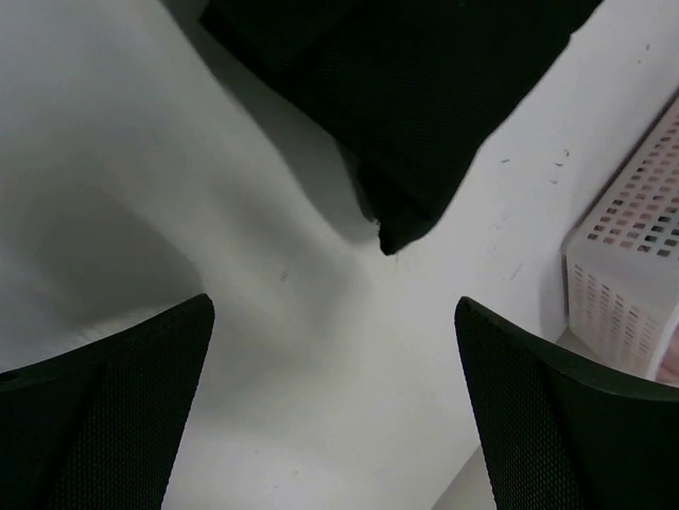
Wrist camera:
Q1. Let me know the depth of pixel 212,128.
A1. about 0.131 m

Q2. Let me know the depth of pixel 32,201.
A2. about 0.108 m

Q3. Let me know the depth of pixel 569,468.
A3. about 0.072 m

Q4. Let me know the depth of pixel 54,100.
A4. about 0.102 m

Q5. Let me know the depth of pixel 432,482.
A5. about 0.431 m

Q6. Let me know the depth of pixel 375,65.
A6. about 0.121 m

